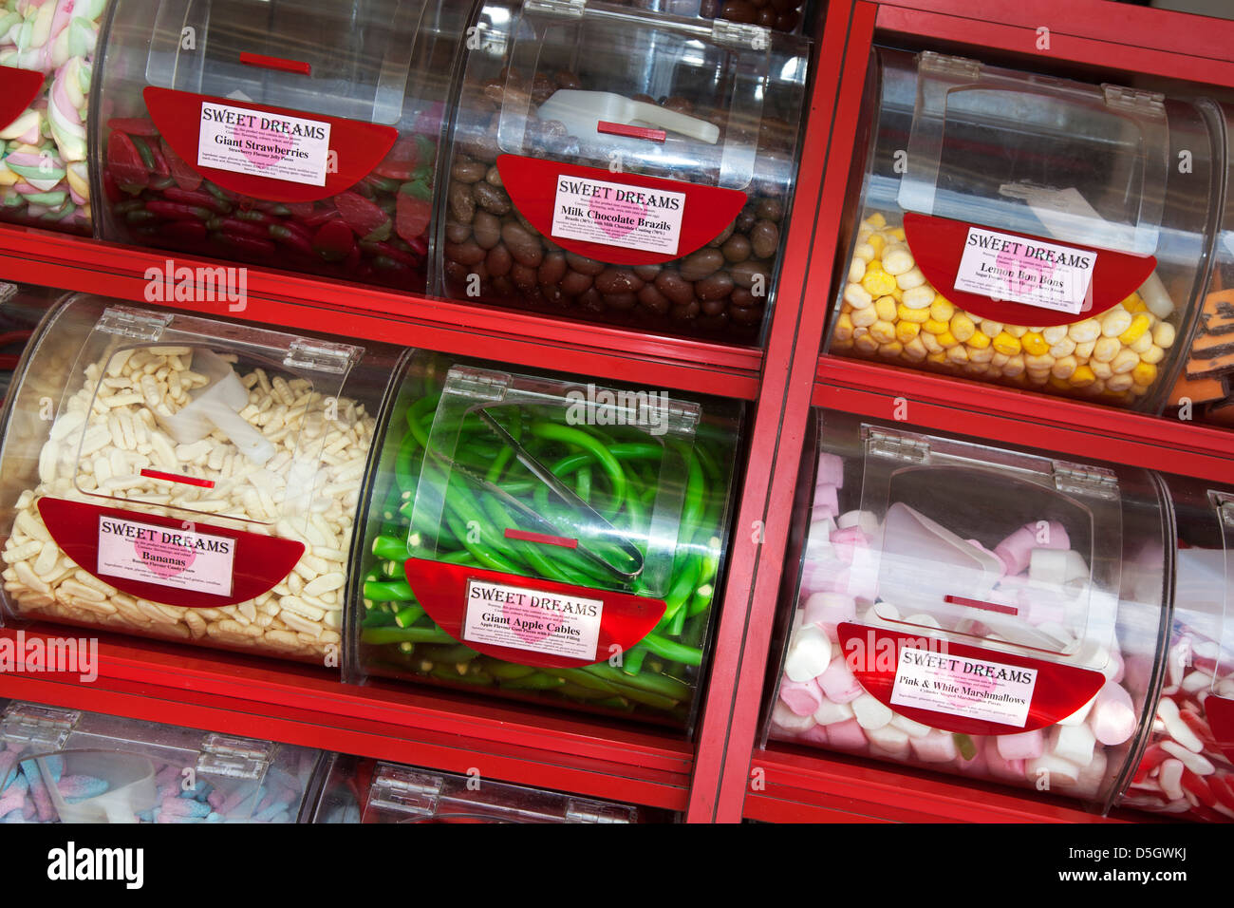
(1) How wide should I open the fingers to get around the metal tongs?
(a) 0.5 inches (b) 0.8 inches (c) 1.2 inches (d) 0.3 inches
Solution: (c)
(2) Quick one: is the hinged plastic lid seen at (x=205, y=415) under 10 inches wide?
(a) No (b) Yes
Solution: (b)
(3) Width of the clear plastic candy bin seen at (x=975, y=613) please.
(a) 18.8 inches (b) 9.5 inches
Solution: (b)
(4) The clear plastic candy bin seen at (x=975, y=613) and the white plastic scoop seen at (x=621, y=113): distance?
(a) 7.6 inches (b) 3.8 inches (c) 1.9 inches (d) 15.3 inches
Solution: (d)
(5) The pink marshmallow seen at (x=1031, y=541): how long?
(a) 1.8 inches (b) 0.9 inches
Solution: (a)
